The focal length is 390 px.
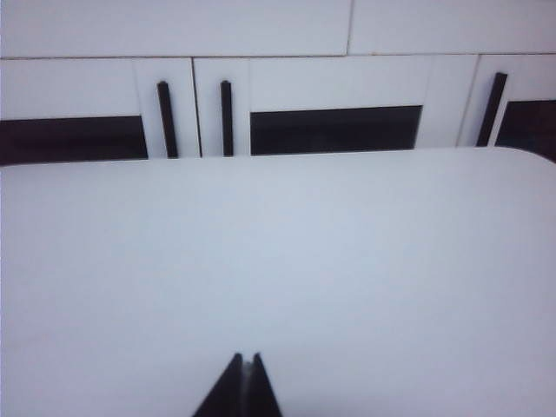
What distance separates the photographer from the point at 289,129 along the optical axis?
570mm

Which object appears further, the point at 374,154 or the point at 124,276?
the point at 374,154

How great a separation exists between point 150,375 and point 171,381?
1.3 cm

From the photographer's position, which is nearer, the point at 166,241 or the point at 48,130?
the point at 166,241

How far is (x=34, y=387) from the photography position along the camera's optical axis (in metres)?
0.220

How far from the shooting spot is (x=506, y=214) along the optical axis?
0.405 meters

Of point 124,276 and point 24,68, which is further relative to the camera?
point 24,68

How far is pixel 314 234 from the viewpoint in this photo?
362 mm

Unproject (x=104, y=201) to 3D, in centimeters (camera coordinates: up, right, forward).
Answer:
(0.9, -18.6, 40.7)

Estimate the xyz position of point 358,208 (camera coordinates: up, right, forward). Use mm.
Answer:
(1, 75, 407)

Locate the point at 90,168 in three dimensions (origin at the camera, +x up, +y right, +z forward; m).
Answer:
(0.048, -0.232, 0.472)

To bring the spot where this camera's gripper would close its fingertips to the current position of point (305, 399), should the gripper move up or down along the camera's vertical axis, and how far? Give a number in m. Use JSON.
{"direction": "down", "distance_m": 0.067}

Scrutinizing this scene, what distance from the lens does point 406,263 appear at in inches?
12.89

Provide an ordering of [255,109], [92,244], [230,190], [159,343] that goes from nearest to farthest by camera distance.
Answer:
[159,343] < [92,244] < [230,190] < [255,109]

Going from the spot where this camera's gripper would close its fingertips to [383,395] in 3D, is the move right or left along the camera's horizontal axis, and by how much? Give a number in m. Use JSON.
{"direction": "right", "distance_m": 0.064}

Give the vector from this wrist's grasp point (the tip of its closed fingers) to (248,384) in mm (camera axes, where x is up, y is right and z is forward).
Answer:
(-1, 1, -6)

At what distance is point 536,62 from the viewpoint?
595 mm

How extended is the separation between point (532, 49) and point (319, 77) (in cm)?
32.5

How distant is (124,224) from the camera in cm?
36.9

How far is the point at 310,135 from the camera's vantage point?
0.580 m

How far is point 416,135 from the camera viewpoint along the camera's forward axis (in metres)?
0.618

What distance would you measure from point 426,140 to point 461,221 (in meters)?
0.269

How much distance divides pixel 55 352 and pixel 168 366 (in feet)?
0.234

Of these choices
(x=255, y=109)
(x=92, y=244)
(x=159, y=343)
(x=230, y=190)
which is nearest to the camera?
(x=159, y=343)

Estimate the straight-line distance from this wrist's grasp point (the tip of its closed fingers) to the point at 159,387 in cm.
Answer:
15.5

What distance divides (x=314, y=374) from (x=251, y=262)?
0.376 ft

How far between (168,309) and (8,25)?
0.391 metres
